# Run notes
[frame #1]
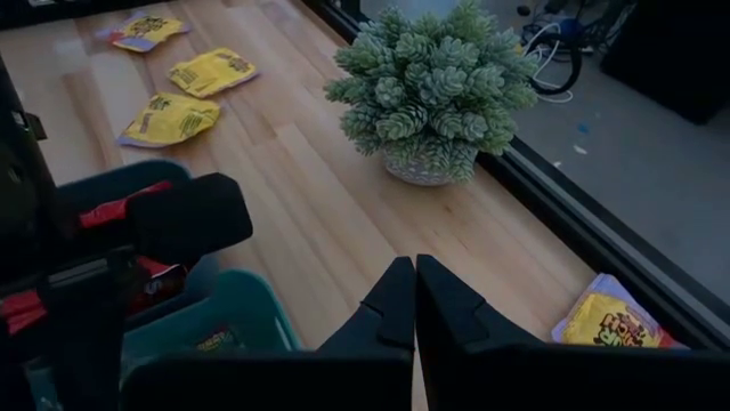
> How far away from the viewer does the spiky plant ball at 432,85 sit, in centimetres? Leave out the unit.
24.0
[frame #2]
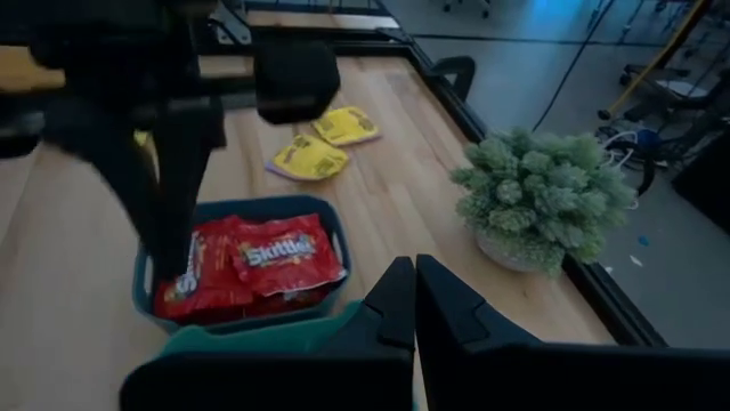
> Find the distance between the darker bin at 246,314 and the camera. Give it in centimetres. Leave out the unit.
27.9
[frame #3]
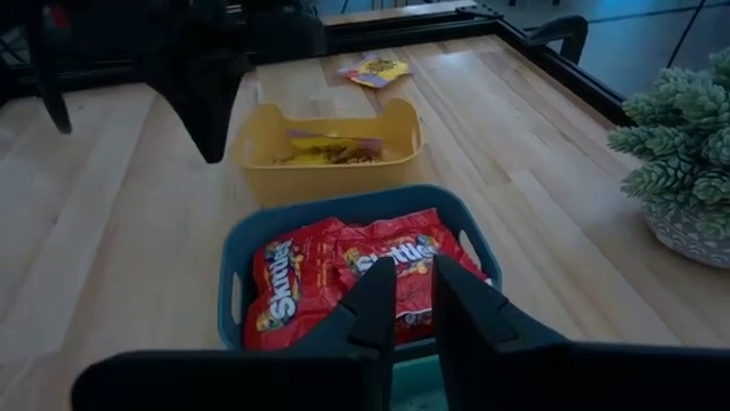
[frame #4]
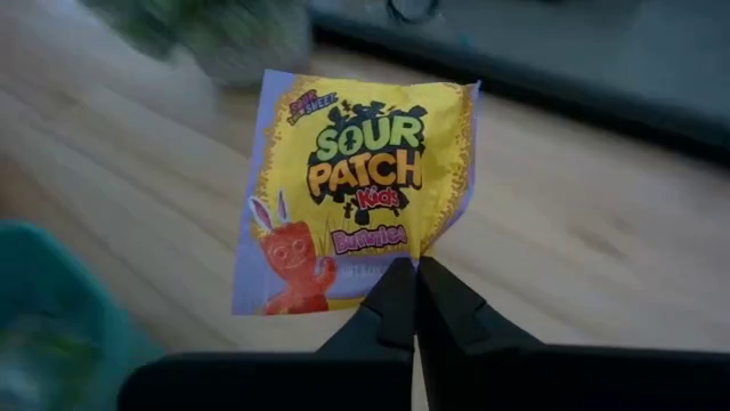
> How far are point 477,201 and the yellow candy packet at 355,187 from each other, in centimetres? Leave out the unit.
12.2
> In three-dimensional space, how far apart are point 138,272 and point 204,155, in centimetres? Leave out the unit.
8.6
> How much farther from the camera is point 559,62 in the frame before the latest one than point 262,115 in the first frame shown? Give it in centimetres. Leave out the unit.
9.6
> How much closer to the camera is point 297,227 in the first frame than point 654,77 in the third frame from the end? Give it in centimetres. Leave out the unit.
258.3
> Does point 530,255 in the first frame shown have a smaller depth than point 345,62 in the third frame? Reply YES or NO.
YES.
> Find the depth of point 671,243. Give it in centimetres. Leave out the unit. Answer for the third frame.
27.0
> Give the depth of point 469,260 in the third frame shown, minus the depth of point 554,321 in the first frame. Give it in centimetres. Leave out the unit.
-4.7
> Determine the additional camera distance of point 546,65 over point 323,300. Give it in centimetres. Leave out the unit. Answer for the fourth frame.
14.3
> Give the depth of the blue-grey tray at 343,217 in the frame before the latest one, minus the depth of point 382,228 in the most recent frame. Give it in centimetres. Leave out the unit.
15.2
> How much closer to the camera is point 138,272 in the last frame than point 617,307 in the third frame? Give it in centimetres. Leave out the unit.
5.3
